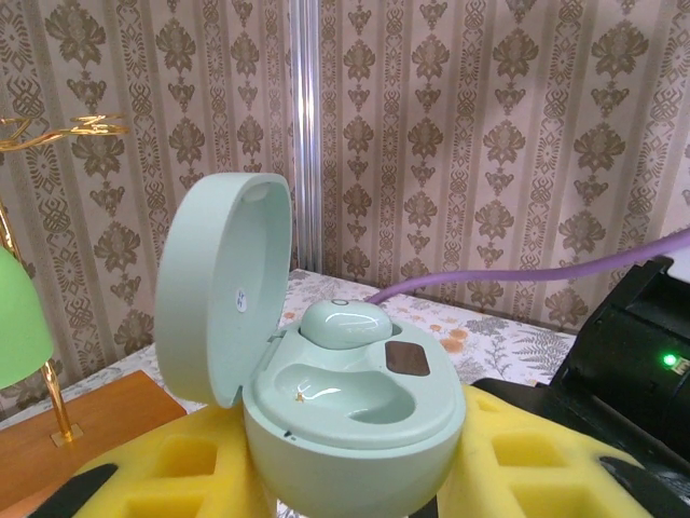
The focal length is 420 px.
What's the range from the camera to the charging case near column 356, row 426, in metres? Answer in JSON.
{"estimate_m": 0.068}
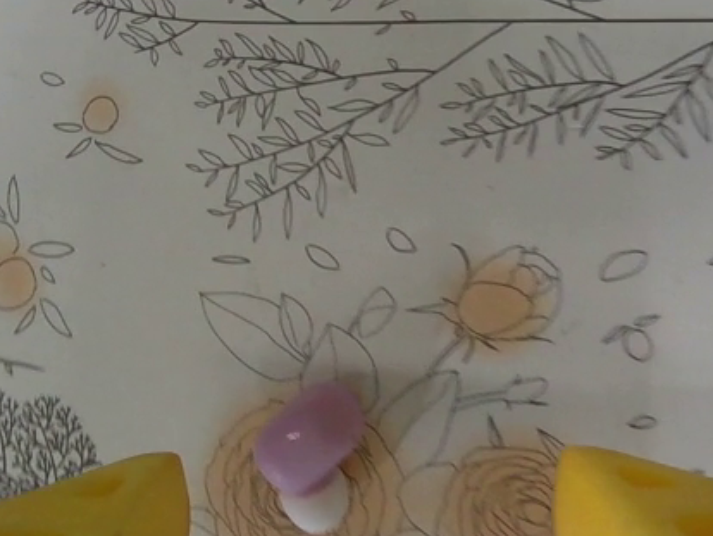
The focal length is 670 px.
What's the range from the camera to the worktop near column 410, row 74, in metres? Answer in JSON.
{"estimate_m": 0.125}
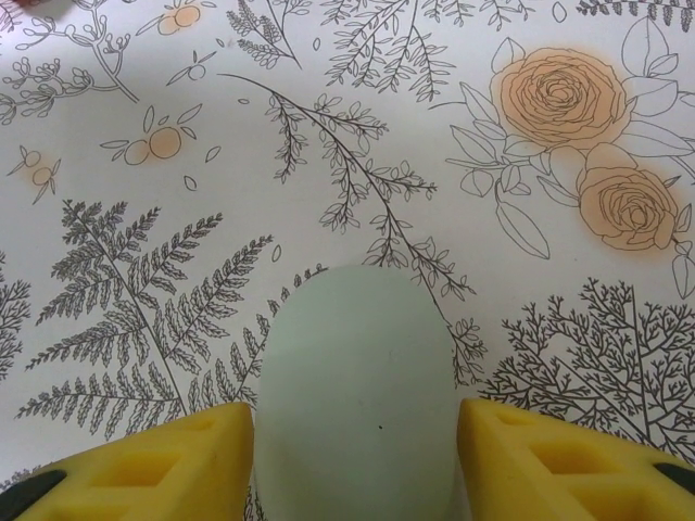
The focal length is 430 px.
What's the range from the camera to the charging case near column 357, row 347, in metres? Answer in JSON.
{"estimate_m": 0.084}
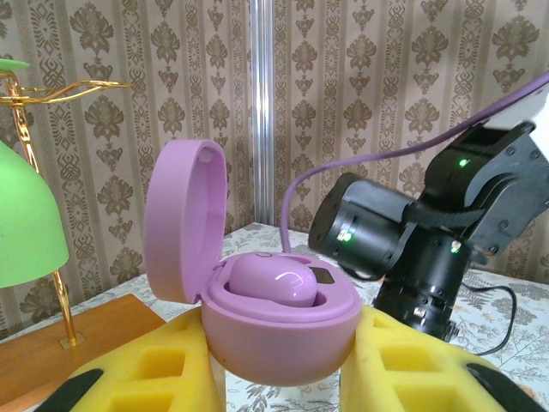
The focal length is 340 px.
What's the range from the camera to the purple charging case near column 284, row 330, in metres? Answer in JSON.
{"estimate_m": 0.069}
